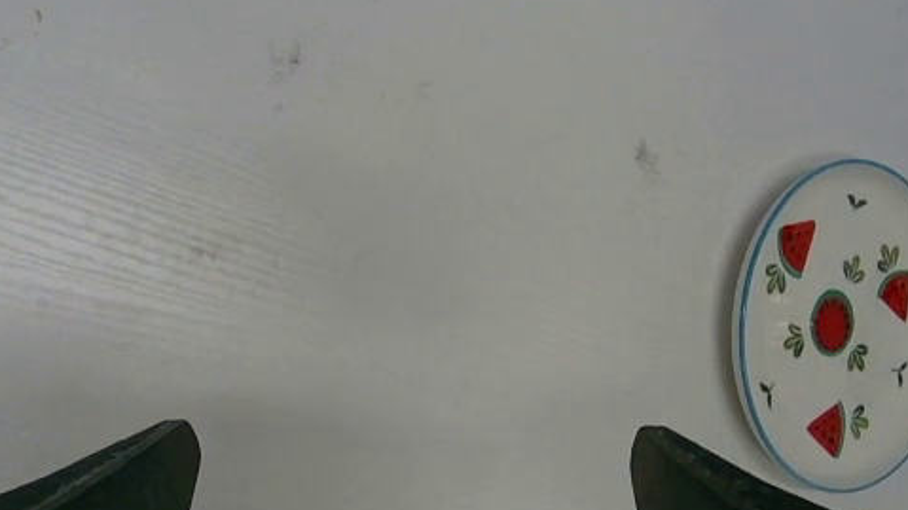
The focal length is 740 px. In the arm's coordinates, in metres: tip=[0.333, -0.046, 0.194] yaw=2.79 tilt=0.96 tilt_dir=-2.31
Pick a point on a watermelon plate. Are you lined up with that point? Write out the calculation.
Watermelon plate: at (844, 325)
Spot straight below the gripper: (229, 385)
Gap right in the picture ≈ 0.376 m
Gap up in the picture ≈ 0.028 m
Picture right, in the arm's axes = (cos(yaw), sin(yaw)) = (cos(2.79), sin(2.79)) = (-0.939, 0.344)
Picture up, in the arm's axes = (-sin(yaw), cos(yaw)) = (-0.344, -0.939)
Move = gap right × picture right + gap up × picture up = 0.376 × (-0.939, 0.344) + 0.028 × (-0.344, -0.939) = (-0.363, 0.103) m
Goal = tip + move = (0.333, -0.046) + (-0.363, 0.103) = (-0.030, 0.057) m
Distance to move = √((-0.363)² + 0.103²) = 0.377 m
Lined up (within 0.02 m)? 0.377 ≥ 0.02, so no
